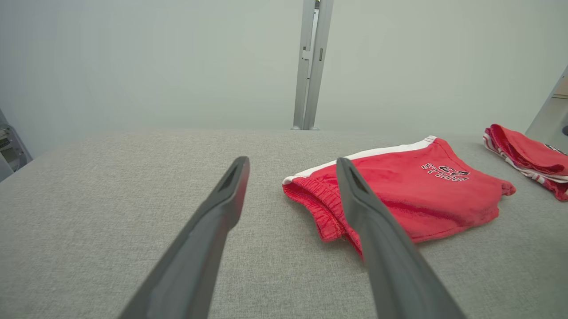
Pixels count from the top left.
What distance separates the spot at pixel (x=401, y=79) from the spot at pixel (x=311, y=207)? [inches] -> 27.1 inches.
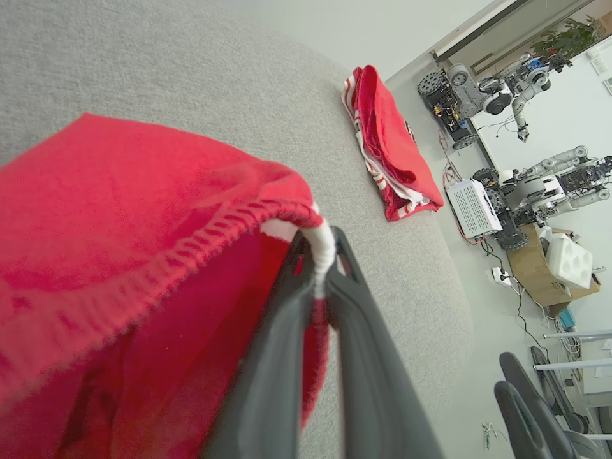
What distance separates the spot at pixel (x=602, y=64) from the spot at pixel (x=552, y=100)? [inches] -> 20.5 inches.
